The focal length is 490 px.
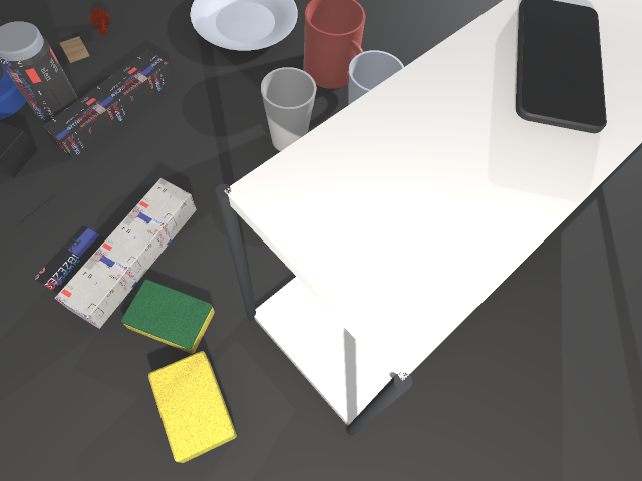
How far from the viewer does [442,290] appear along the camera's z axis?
0.317 metres

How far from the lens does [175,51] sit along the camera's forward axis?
77.9cm

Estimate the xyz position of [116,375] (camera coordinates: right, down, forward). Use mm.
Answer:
(-229, 152, 552)

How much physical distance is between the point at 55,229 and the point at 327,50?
1.436 ft

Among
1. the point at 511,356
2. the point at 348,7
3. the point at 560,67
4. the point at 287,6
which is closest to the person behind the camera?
the point at 560,67

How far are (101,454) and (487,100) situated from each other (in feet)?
1.672

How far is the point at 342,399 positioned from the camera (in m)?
0.540

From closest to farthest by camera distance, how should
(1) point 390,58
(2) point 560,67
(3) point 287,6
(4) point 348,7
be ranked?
(2) point 560,67 < (1) point 390,58 < (4) point 348,7 < (3) point 287,6

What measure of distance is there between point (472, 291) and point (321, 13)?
56.4cm

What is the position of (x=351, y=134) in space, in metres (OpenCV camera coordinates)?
(0.023, -0.080, 0.370)

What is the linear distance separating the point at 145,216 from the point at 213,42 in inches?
12.87

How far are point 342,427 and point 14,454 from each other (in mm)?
344

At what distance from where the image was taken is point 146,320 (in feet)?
1.821

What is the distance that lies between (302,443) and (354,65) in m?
0.470

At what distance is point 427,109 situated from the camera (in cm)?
38.5

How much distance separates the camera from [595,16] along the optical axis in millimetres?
433

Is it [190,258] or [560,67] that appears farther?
[190,258]

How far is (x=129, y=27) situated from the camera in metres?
0.797

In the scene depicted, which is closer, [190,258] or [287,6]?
[190,258]

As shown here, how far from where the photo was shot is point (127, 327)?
56.9 centimetres

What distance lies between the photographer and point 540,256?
2.130ft

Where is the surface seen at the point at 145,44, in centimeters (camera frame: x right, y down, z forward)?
(-27.9, -31.2, 78.2)
